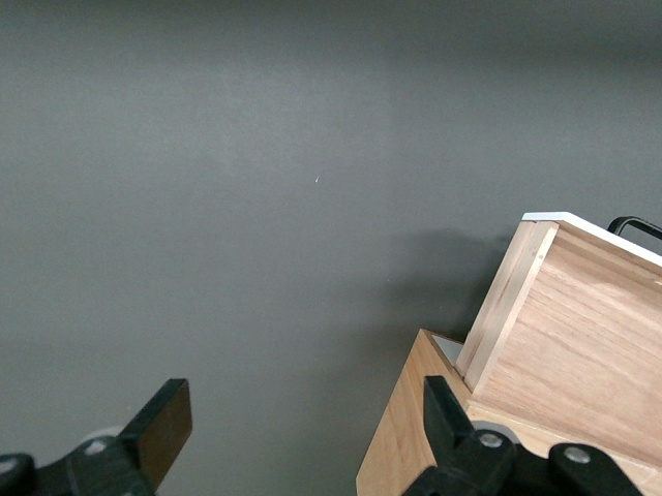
Q1. how much left or right till im lined up with the handle at (617, 226)
a: 30.2 cm left
b: 30.2 cm right
A1. b

Q2. Robot, how far forward along the approach axis is the handle at (617, 226) from your fingertips?
a: 25.4 cm
b: 76.3 cm
c: 36.7 cm
d: 52.9 cm
A2. a

